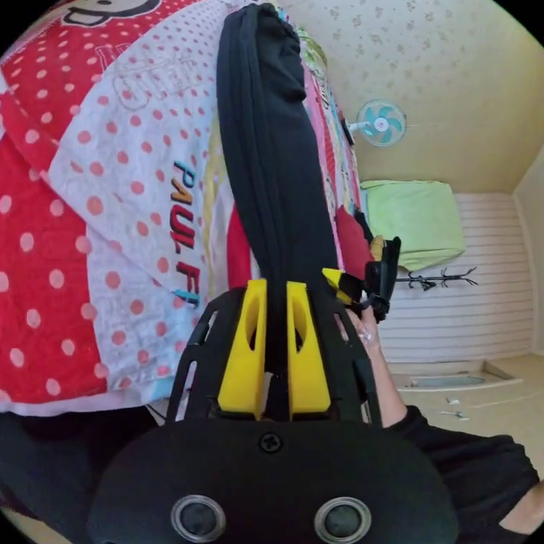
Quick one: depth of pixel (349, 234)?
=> Roughly 461 mm.
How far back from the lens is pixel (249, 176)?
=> Roughly 162 mm.
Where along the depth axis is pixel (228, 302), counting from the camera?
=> I'd say 100 mm.
